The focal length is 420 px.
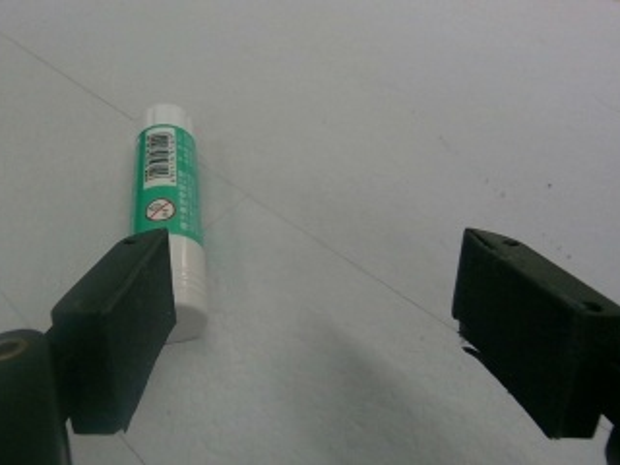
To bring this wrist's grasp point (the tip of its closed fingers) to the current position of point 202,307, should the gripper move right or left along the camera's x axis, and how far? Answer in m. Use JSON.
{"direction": "left", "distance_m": 0.031}

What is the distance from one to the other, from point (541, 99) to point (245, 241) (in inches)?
6.96

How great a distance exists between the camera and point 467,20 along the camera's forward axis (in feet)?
0.925

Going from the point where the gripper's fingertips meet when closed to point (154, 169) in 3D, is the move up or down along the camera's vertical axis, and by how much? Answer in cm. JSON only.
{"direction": "up", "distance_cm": 3.1}

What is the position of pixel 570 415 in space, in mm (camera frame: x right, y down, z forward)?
(43, 30, 73)

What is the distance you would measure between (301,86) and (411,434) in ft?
0.571

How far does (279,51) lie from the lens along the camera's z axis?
0.247 m

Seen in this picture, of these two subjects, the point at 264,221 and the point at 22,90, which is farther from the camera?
the point at 22,90

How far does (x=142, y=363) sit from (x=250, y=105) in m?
0.163

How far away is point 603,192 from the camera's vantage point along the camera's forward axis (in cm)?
18.8

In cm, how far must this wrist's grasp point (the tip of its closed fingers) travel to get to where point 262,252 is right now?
4.7

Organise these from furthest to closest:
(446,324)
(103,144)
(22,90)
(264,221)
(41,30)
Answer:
(41,30)
(22,90)
(103,144)
(264,221)
(446,324)

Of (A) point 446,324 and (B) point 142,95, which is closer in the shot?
(A) point 446,324

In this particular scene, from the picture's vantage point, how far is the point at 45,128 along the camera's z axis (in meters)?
0.194

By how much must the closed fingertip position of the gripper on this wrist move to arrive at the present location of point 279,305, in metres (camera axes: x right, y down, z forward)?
(-0.010, 0.016, 0.031)

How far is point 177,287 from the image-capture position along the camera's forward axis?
0.119 meters

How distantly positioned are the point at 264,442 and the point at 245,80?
0.181 meters

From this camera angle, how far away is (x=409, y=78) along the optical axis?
23.5 cm

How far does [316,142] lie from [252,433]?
12.8cm

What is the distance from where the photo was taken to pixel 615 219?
0.179 meters

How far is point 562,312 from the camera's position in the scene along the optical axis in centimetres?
7.1

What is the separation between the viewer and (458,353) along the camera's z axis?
0.138 m

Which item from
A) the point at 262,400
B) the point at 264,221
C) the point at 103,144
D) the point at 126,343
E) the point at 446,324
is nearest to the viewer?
the point at 126,343

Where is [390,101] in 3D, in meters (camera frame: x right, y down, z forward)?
(0.041, -0.067, 0.221)

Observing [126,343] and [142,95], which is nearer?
[126,343]

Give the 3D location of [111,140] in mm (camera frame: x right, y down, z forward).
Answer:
(-94, -44, 191)

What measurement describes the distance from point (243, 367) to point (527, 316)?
0.271 feet
